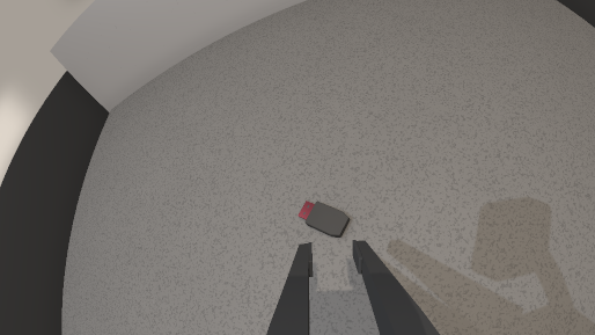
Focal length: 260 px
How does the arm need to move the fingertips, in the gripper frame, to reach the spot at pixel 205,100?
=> 0.162 m to the left, 0.096 m up, 0.237 m forward
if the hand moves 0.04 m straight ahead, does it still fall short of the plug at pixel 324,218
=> yep
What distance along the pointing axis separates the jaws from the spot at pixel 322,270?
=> 0.040 m
